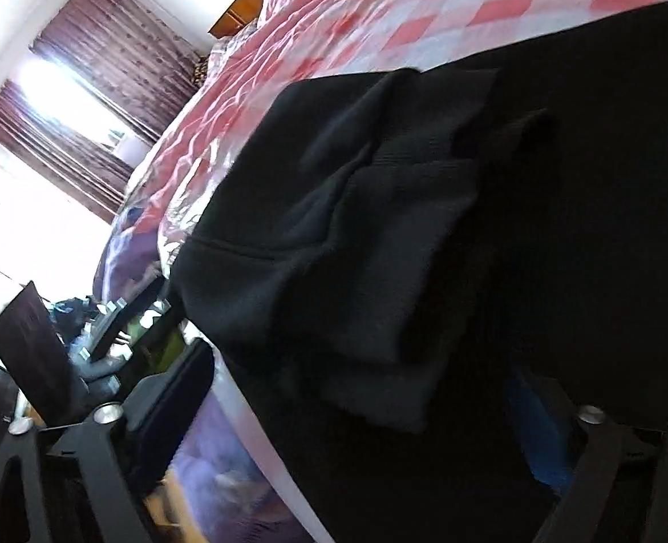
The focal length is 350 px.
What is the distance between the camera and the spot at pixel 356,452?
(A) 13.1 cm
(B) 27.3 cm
A
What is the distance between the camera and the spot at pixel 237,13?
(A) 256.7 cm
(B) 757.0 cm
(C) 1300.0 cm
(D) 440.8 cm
A
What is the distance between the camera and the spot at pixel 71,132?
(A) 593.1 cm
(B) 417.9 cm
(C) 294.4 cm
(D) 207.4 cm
C
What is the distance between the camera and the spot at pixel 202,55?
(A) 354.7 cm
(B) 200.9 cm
A
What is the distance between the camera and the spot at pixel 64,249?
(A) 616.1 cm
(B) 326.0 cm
B
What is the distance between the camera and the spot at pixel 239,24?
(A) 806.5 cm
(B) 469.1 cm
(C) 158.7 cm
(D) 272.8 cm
D
